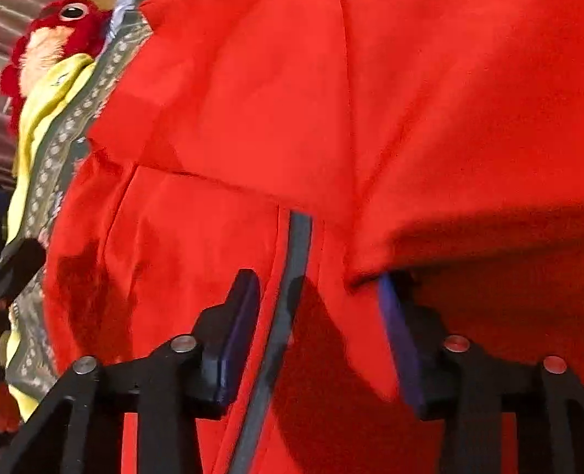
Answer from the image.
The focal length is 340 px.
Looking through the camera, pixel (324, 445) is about 116 mm away.
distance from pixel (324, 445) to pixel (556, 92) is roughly 152 mm
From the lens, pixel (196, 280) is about 175 mm away.
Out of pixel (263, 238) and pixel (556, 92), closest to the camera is pixel (556, 92).
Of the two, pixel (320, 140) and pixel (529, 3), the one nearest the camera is pixel (529, 3).
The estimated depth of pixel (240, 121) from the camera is 162 mm.
